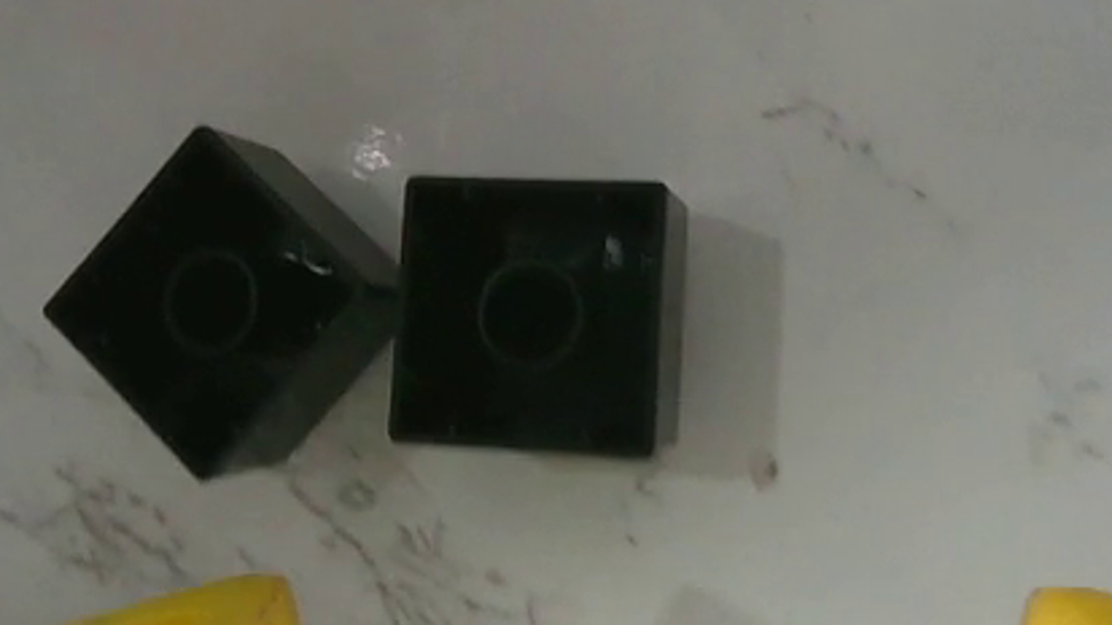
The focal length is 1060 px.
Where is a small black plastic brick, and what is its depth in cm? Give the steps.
Location: (232, 303)
Edge pixels: (124, 213), (332, 399)
Apparent size = √((332 - 124)² + (399 - 213)²) = 279 px
Actual size ≈ 3.5 cm
Distance from the camera = focal length · actual size / apparent size = 1060 · 3.5 / 279 = 13.3 cm
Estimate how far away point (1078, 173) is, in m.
0.136
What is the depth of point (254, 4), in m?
0.159
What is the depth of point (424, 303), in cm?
12.5
